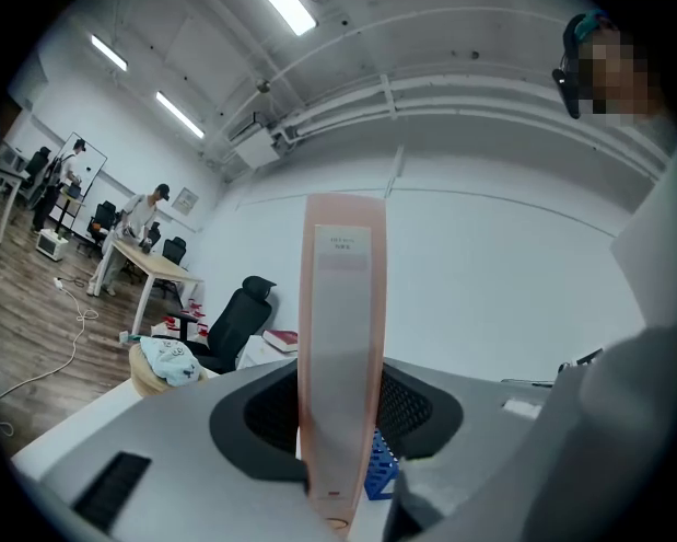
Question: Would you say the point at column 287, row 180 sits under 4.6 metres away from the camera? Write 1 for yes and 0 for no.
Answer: 1

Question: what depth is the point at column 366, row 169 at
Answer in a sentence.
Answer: Measured from the camera, the point at column 366, row 169 is 1.456 metres away.

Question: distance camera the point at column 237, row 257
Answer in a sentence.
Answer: The range from the camera to the point at column 237, row 257 is 1.804 metres.

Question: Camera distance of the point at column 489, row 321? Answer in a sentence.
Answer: Looking through the camera, the point at column 489, row 321 is about 0.608 metres away.

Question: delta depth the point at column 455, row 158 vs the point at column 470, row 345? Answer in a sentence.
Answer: The distance from the camera to the point at column 455, row 158 exceeds that to the point at column 470, row 345 by 0.452 metres.

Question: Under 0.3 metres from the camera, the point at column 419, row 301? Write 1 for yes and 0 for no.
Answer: 0

